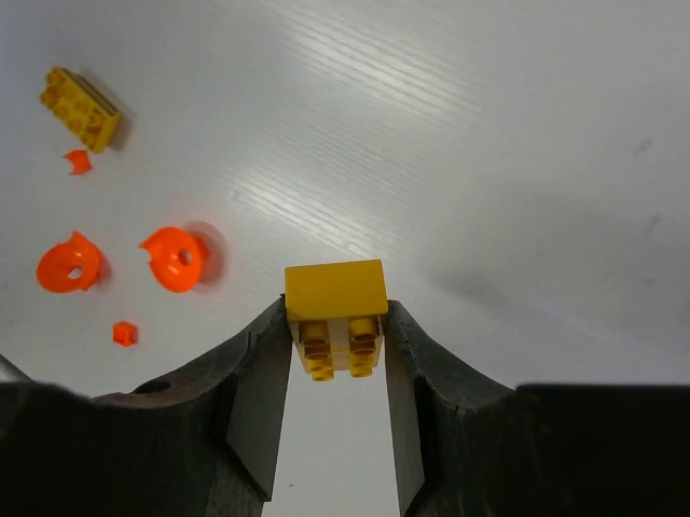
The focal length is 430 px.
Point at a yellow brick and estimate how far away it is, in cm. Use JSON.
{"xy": [90, 115], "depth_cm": 29.4}
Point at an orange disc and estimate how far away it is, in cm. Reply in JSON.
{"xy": [70, 266], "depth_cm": 34.9}
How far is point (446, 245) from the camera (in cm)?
24.0
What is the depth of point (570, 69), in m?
0.201
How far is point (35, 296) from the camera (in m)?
0.393
